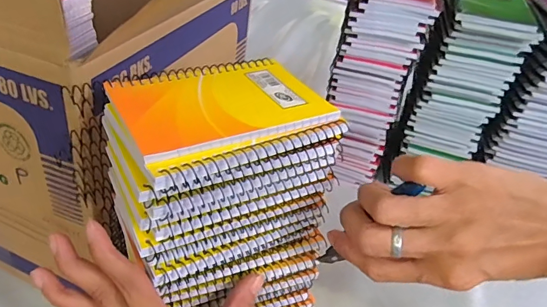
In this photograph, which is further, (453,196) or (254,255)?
(254,255)

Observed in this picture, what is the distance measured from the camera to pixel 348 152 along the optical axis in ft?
2.07

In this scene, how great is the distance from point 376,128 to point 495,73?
0.15m

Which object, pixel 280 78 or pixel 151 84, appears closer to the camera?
pixel 151 84

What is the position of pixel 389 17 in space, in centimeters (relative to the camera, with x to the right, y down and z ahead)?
(13.8, -16.4, 51.4)

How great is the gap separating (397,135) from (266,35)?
996mm

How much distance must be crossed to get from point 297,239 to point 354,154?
337 millimetres

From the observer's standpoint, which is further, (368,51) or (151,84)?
(368,51)

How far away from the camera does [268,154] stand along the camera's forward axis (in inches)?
10.42

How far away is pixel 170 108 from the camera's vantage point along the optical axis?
0.25 m

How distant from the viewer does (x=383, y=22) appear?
1.703ft

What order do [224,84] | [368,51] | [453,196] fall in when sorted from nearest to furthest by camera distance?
[453,196], [224,84], [368,51]

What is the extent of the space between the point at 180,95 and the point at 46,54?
0.281ft

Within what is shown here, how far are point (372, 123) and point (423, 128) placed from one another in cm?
6.6

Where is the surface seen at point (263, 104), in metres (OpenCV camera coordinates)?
(-0.007, -0.032, 0.269)

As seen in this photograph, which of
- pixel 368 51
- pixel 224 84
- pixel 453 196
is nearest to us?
pixel 453 196

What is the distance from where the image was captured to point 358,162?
63.4 centimetres

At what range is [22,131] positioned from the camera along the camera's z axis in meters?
0.29

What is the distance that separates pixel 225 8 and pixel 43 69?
0.759 feet

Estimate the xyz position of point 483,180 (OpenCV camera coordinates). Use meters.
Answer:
(0.117, 0.015, 0.249)

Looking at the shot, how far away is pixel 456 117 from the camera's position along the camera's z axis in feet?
1.87

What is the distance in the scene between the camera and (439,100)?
22.14 inches

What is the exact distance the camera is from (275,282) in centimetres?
32.9
